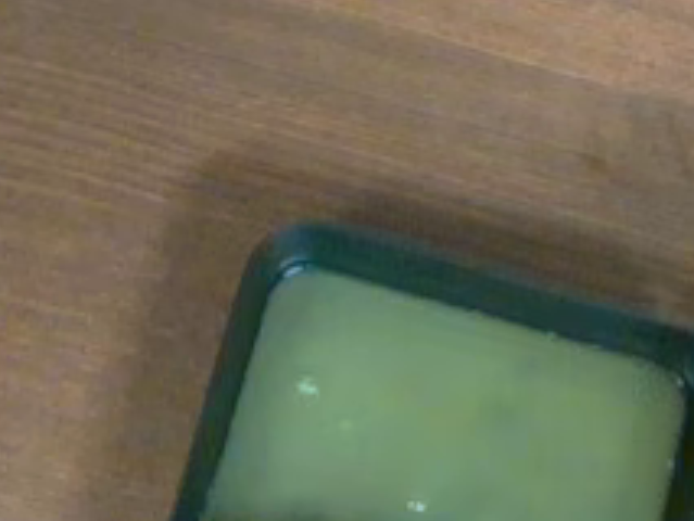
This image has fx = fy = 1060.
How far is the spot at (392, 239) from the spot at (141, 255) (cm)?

10.3 centimetres

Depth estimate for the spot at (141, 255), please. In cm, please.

42.6 centimetres

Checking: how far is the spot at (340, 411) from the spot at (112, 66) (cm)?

16.9 centimetres

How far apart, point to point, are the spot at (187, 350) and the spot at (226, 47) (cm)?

12.8 centimetres

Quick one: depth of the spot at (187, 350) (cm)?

41.6 centimetres

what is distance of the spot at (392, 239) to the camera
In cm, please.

39.3 centimetres

